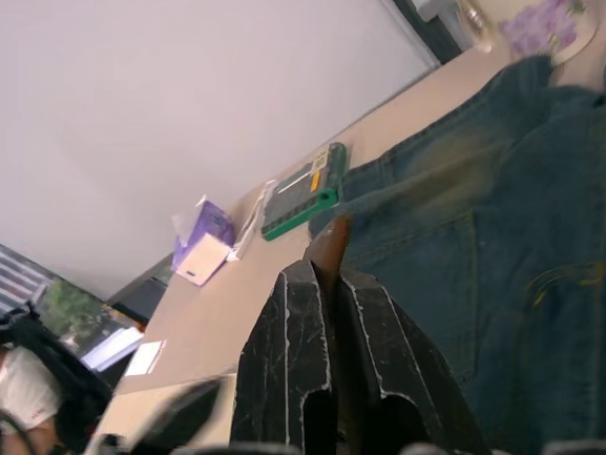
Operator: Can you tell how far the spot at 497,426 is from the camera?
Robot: 0.225 metres
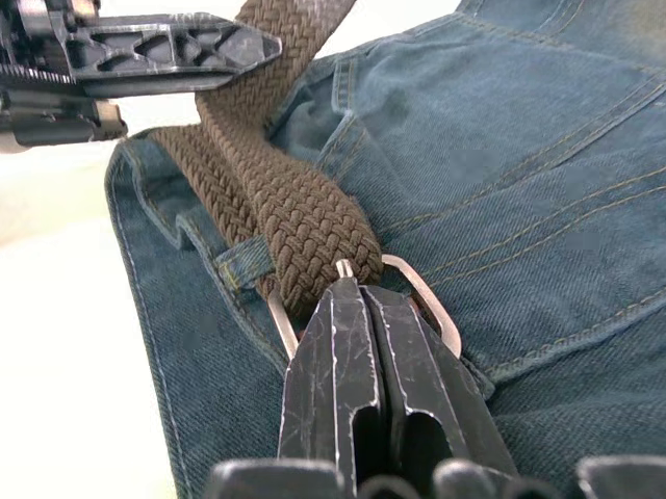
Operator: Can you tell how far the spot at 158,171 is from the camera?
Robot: 0.175 metres
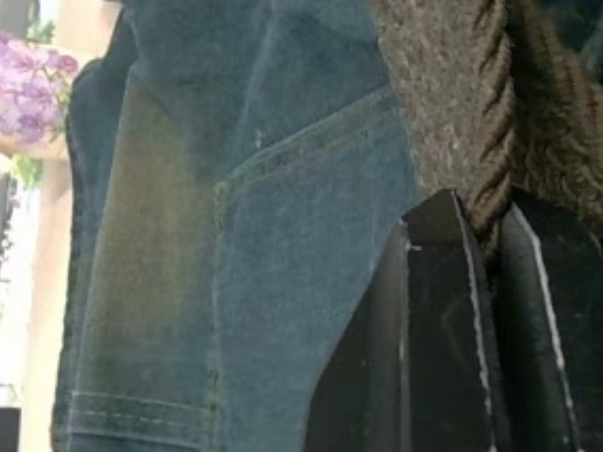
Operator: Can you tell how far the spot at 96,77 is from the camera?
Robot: 0.419 metres
